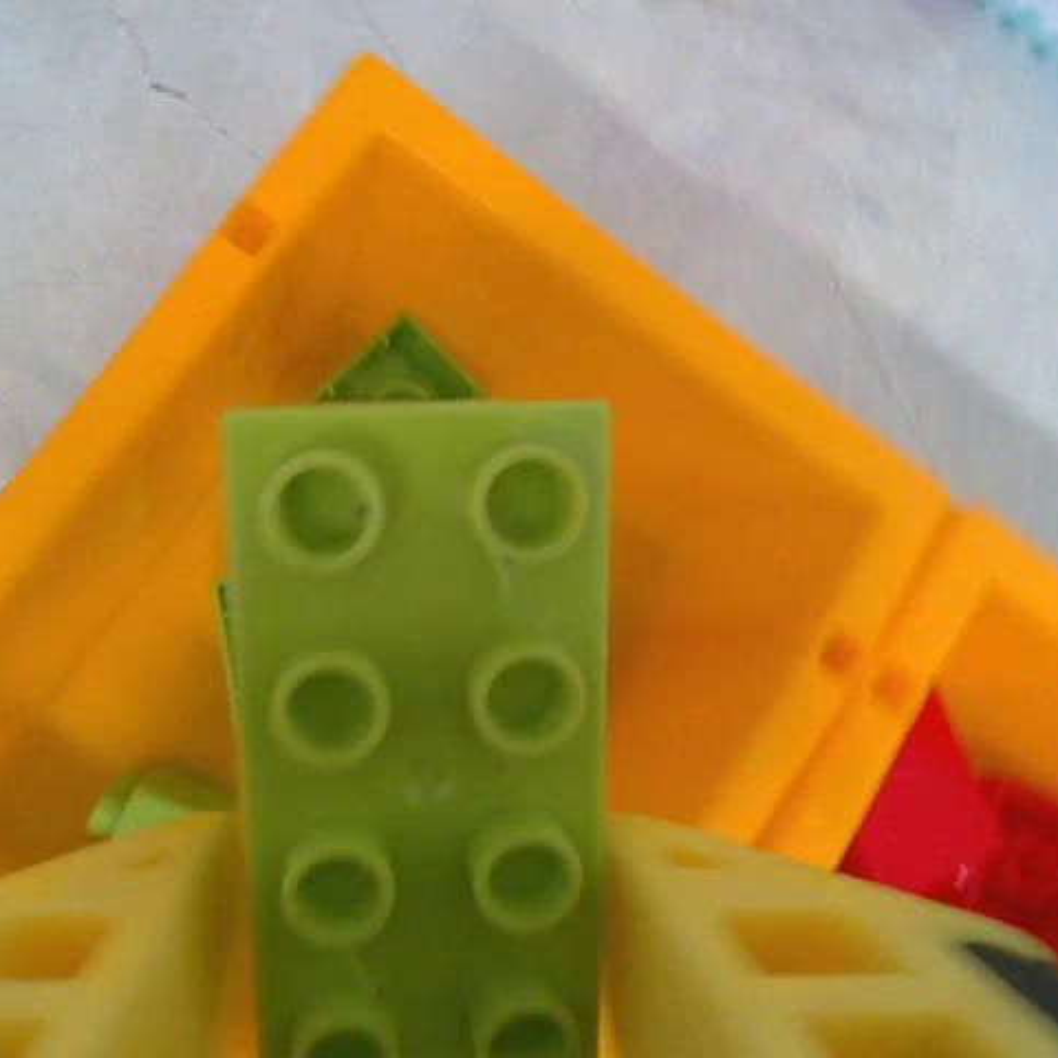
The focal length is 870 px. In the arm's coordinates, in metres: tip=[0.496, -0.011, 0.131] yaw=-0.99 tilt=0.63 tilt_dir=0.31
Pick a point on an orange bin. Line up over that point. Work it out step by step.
Orange bin: at (47, 640)
Spot straight below the gripper: (415, 859)
Error right in the image ≈ -0.052 m
Error up in the image ≈ 0.026 m
Image right, in the arm's axes = (cos(yaw), sin(yaw)) = (cos(-0.99), sin(-0.99)) = (0.549, -0.836)
Image up, in the arm's axes = (-sin(yaw), cos(yaw)) = (0.836, 0.549)
Move = error right * image right + error up * image up = -0.052 * (0.549, -0.836) + 0.026 * (0.836, 0.549) = (-0.007, 0.058) m
New position = tip + move = (0.496, -0.011) + (-0.007, 0.058) = (0.489, 0.047) m
Distance to move = sqrt((-0.007)^2 + 0.058^2) = 0.058 m
Already lined up (within 0.02 m)? 0.058 >= 0.02, so no
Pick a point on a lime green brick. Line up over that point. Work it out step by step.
Lime green brick: at (422, 728)
Spot straight below the gripper: (415, 859)
Error right in the image ≈ -0.004 m
Error up in the image ≈ 0.016 m
Image right, in the arm's axes = (cos(yaw), sin(yaw)) = (cos(-0.99), sin(-0.99)) = (0.549, -0.836)
Image up, in the arm's axes = (-sin(yaw), cos(yaw)) = (0.836, 0.549)
Move = error right * image right + error up * image up = -0.004 * (0.549, -0.836) + 0.016 * (0.836, 0.549) = (0.011, 0.012) m
New position = tip + move = (0.496, -0.011) + (0.011, 0.012) = (0.507, 0.001) m
Distance to move = sqrt(0.011^2 + 0.012^2) = 0.016 m
Already lined up (within 0.02 m)? 0.016 < 0.02, so yes
